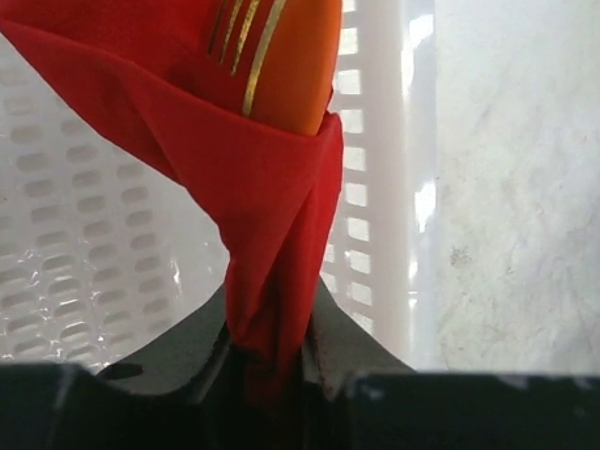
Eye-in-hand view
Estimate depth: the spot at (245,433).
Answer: Approximately 3.7 inches.
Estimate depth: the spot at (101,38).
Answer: Approximately 3.2 inches.
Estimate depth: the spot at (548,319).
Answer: Approximately 15.6 inches.
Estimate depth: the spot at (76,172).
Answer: Approximately 7.4 inches.
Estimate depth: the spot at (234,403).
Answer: Approximately 3.5 inches.
